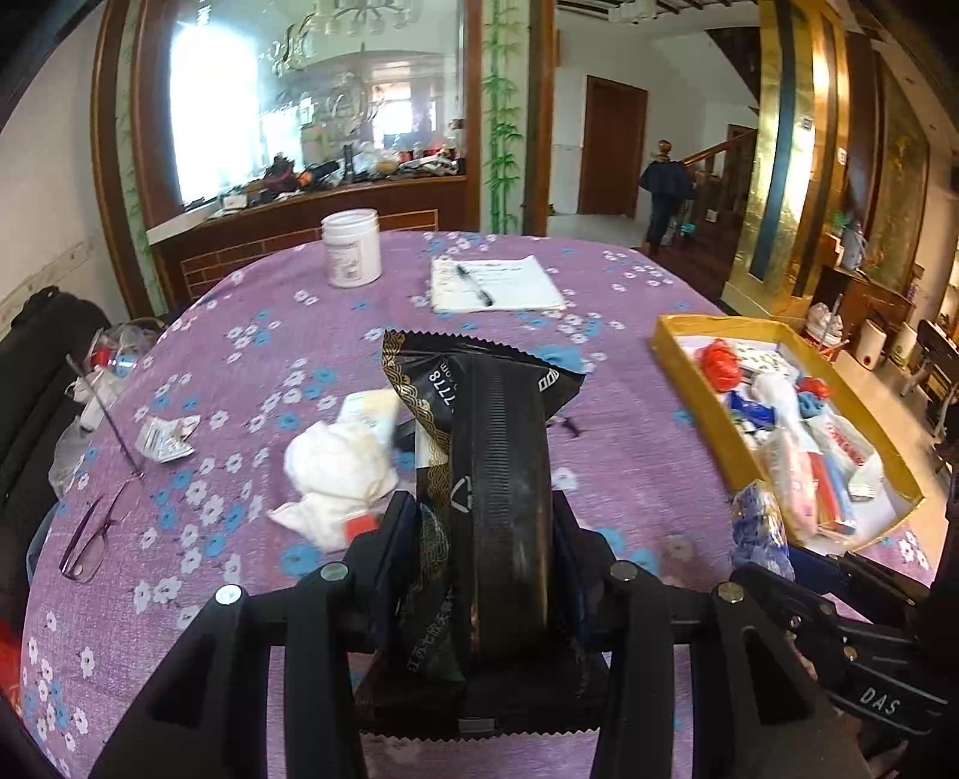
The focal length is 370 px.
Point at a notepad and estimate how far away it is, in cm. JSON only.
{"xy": [497, 284], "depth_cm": 51.3}
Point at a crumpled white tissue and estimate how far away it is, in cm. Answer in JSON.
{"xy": [338, 473], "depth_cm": 21.7}
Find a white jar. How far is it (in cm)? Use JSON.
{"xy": [352, 247], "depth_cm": 47.8}
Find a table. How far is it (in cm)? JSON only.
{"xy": [611, 443], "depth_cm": 28.2}
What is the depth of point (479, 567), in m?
0.077
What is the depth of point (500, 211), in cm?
129.7
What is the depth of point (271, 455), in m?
0.265
